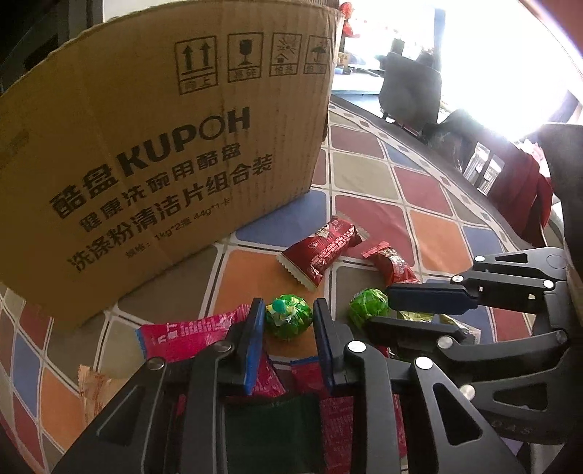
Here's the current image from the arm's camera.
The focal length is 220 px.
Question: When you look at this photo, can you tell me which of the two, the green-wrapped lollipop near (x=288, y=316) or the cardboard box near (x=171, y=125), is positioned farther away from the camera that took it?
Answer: the green-wrapped lollipop

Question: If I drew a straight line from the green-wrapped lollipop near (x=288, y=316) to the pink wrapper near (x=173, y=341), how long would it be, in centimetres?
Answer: 6.0 cm

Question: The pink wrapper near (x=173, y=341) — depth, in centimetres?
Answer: 9.4 cm

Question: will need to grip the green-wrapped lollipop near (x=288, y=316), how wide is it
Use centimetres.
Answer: 2.3 cm

